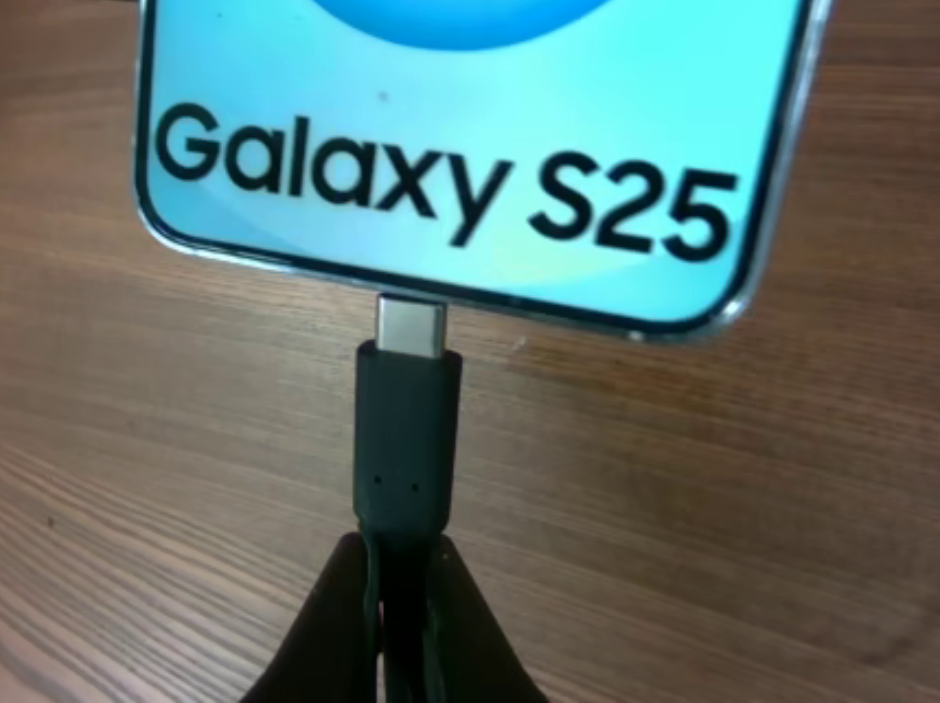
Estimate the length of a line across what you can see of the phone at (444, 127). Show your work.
True span: about 6.9 cm
Edge pixels: (139, 127), (796, 127)
Span in pixels = 796 - 139 = 657 px
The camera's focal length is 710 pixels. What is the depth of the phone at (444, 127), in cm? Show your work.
Distance = focal length * true span / span in pixels = 710 * 6.9 / 657 = 7.5 cm
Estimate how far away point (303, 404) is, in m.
0.372
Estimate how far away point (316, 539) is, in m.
0.353
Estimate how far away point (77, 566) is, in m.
0.411
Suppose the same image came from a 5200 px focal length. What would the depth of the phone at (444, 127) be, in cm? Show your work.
Distance = focal length * true span / span in pixels = 5200 * 6.9 / 657 = 54.6 cm
